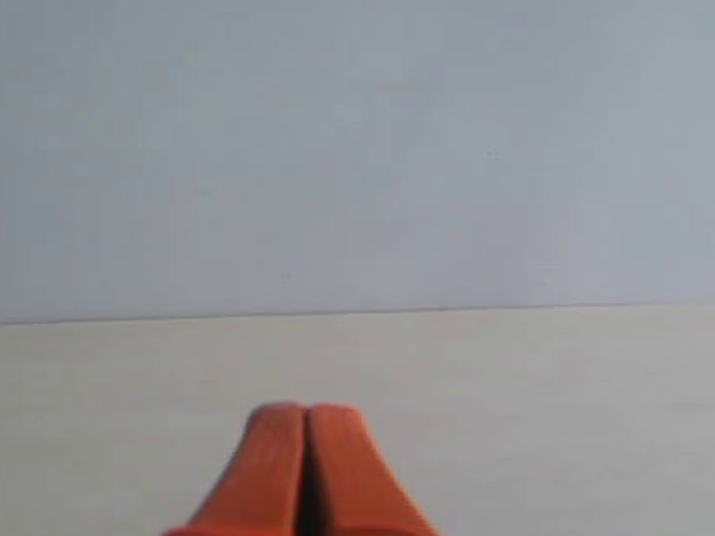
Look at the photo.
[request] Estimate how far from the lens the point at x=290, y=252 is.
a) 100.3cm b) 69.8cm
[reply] b
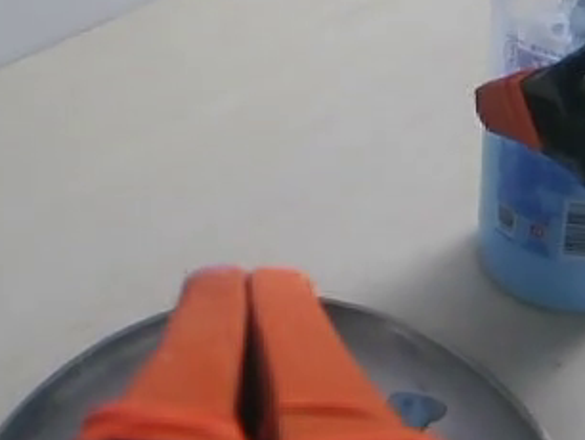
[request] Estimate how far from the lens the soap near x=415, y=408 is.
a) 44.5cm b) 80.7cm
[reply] a
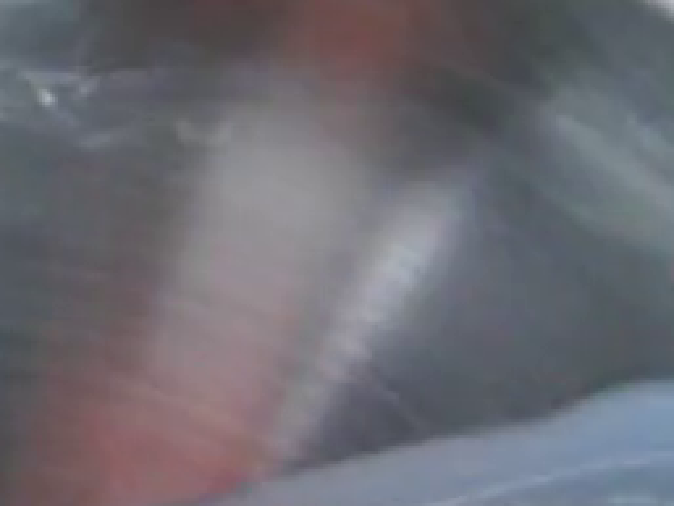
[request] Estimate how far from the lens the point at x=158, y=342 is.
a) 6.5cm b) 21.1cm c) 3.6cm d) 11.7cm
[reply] d
